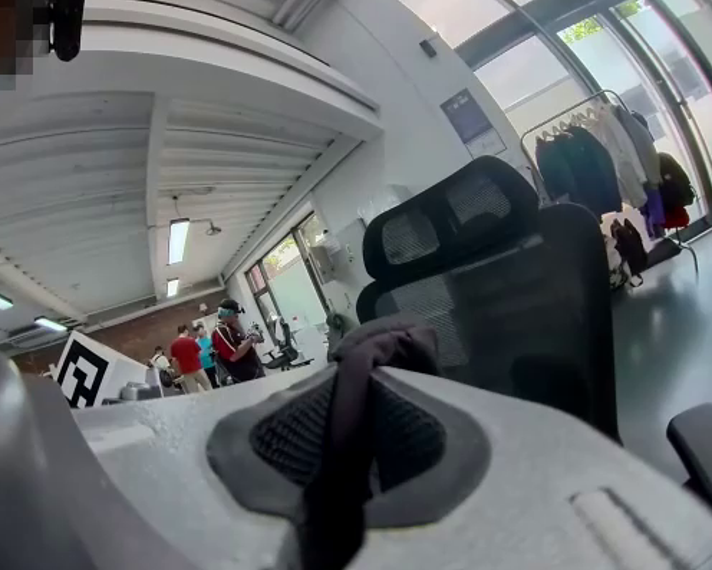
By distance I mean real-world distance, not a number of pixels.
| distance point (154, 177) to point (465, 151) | 262 centimetres |
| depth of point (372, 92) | 184 centimetres |
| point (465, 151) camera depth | 157 centimetres |
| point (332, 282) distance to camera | 244 centimetres |
